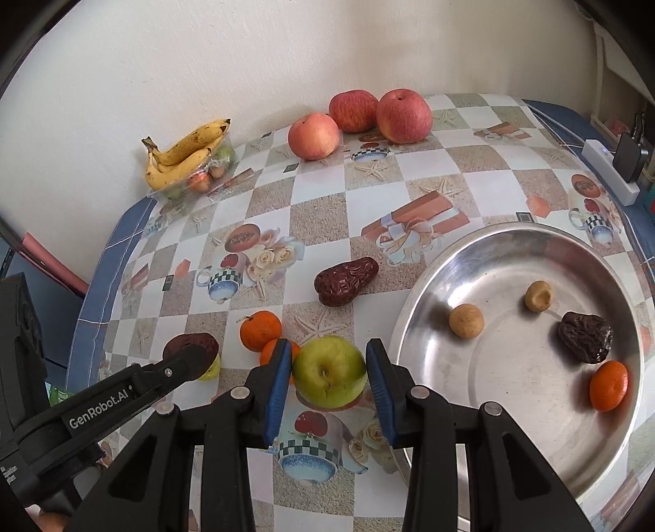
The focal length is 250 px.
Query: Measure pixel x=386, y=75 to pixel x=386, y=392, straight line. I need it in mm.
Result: 478
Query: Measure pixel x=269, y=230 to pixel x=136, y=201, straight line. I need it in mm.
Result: 603
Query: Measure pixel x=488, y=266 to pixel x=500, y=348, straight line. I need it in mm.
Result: 68
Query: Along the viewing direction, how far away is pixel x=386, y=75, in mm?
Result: 324
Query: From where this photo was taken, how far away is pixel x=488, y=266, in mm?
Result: 175
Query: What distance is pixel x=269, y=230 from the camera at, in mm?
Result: 284
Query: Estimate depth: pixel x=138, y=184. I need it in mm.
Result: 515
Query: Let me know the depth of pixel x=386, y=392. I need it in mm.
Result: 80
